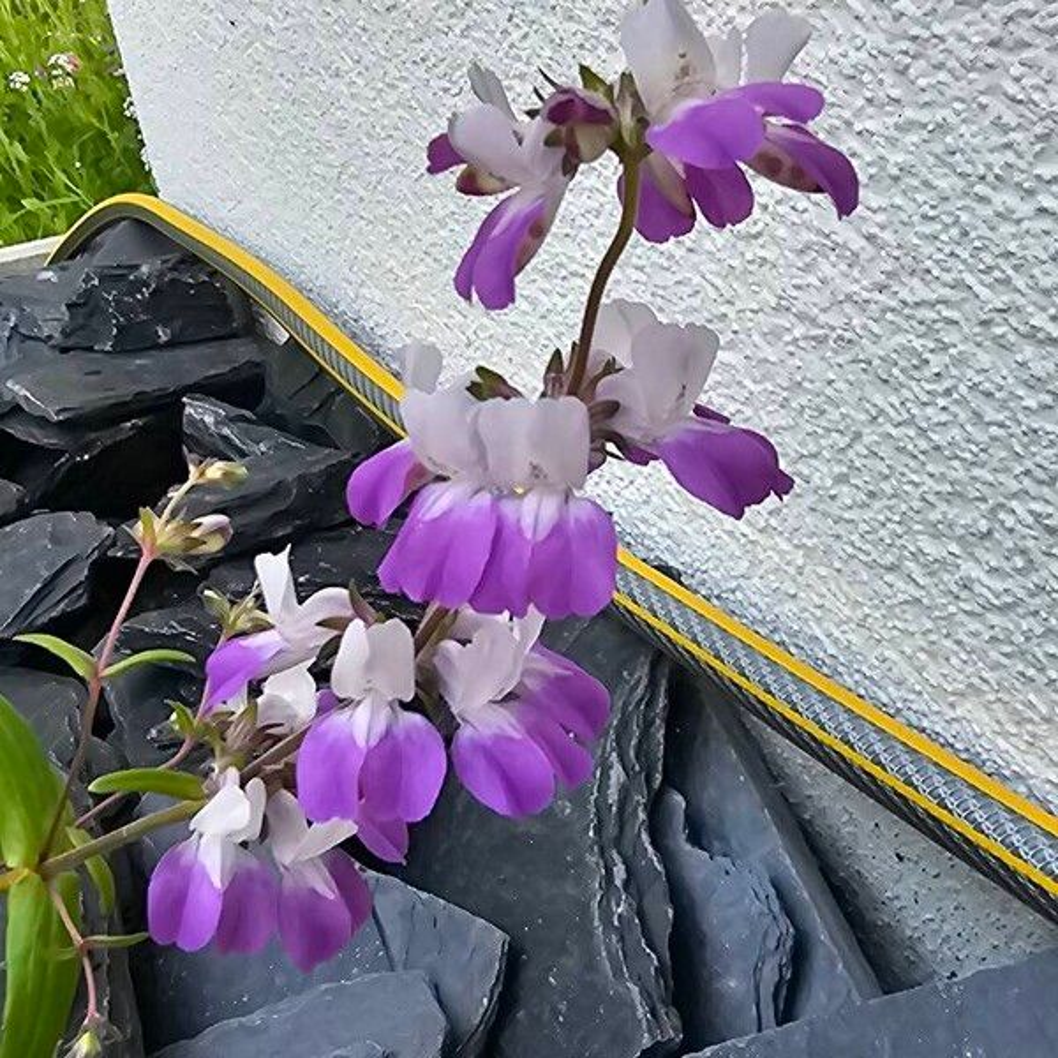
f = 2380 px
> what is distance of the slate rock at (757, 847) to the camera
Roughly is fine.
About 560 mm.
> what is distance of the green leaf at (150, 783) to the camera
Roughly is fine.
About 374 mm.
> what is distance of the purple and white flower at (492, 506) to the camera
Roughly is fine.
About 326 mm.
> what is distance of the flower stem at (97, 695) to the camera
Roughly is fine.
About 406 mm.
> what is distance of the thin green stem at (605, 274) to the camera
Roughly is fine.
About 315 mm.
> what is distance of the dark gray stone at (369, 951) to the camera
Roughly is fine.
About 543 mm.
